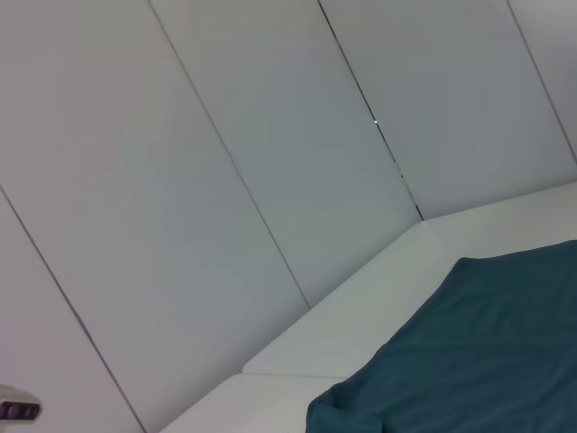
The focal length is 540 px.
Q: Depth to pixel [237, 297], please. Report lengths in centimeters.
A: Approximately 102.8 centimeters
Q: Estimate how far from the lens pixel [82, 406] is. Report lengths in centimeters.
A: Approximately 85.4 centimeters
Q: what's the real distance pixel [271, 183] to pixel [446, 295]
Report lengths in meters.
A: Approximately 0.446 meters
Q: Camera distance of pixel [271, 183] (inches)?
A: Approximately 43.5 inches
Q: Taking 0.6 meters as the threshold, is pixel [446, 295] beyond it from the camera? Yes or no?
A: Yes
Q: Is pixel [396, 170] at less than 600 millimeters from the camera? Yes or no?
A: No
